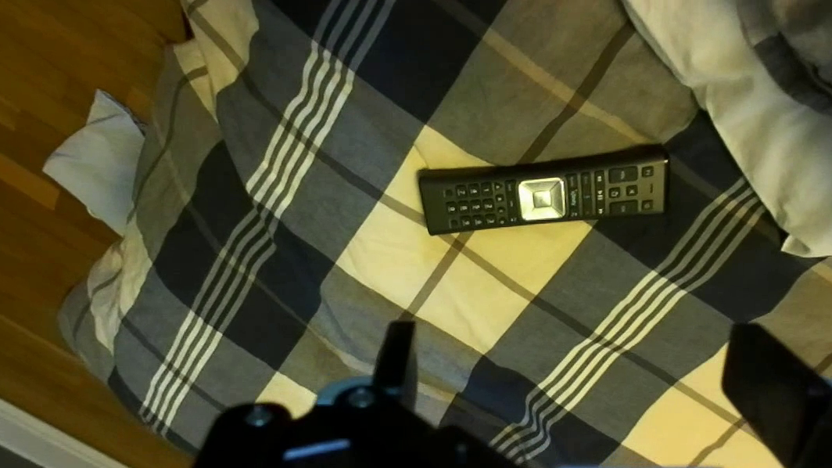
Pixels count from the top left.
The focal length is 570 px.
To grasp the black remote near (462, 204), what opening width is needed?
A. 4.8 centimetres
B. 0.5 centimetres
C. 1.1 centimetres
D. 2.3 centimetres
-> A
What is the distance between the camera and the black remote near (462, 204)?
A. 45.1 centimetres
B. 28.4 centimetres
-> A
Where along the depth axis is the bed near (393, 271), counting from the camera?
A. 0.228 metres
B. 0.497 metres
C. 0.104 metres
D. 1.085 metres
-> B
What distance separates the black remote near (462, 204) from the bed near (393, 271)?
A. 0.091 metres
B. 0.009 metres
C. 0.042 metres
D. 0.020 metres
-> A
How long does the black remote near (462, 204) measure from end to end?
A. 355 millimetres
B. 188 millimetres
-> B
